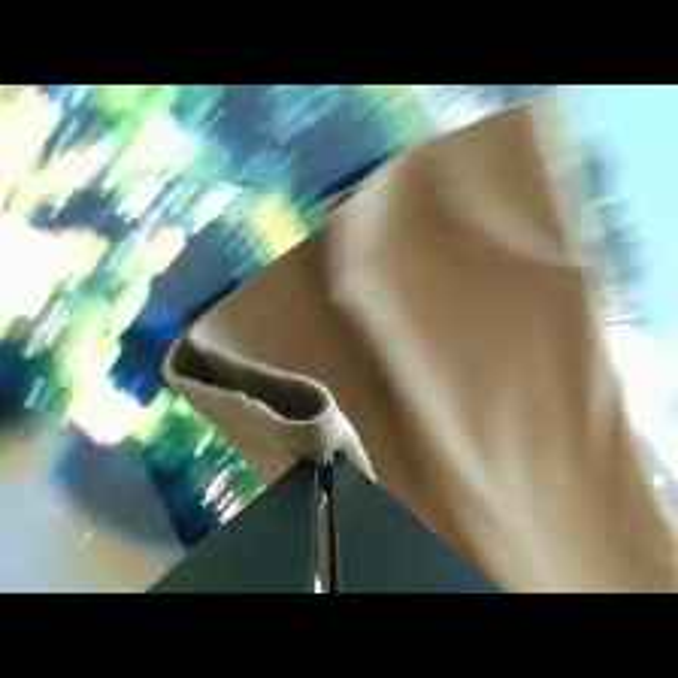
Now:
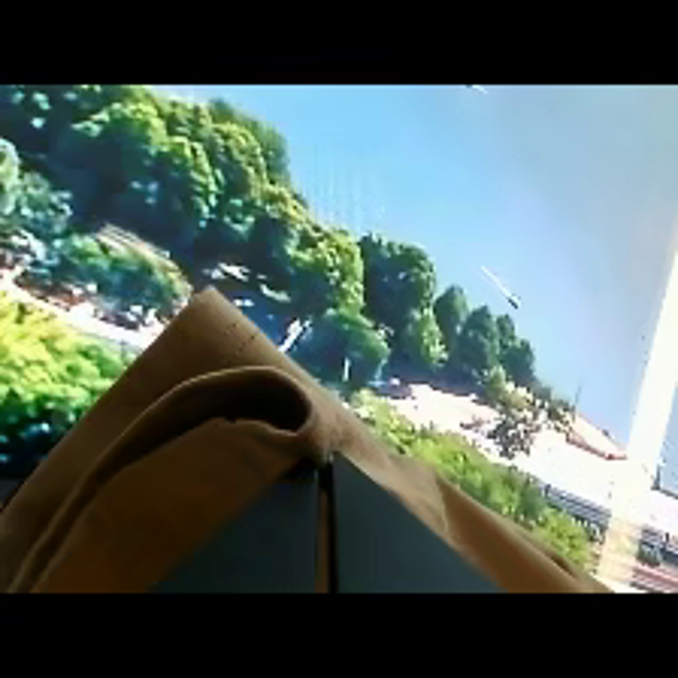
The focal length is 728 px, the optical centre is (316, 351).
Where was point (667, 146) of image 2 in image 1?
out of view
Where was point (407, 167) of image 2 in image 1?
[635, 112]
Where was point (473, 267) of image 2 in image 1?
[646, 196]
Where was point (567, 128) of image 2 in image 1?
out of view
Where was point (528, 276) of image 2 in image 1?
[673, 220]
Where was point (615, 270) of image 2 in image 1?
out of view
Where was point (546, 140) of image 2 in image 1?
out of view
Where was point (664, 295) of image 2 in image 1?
out of view
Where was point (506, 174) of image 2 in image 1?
out of view
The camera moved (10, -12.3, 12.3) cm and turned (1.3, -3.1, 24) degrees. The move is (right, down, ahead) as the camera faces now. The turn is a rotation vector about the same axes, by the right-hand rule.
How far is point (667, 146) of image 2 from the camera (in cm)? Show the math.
Same point in image 1: out of view, so can't triangulate
Depth by eye ≈ 34.2 cm
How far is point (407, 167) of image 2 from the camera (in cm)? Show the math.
Same point in image 1: (635, 112)
Lens distortion: small
Corrected for the turn = (635, 112) rotated by (-1.3, 3.1, -24) degrees = (554, 7)
Disparity in y = 7 − 167 = -160 px
Pixels from centre = 7 − 351 = -344 px
Depth = (focal length × move down − pixels from centre × move ahead) ÷ disparity = (728 × (-12.3) − (-344) × 12.3) ÷ (-160) = (-8954.4 − (-4231.2)) ÷ (-160) = -4723.2 ÷ (-160) = 29.5 cm
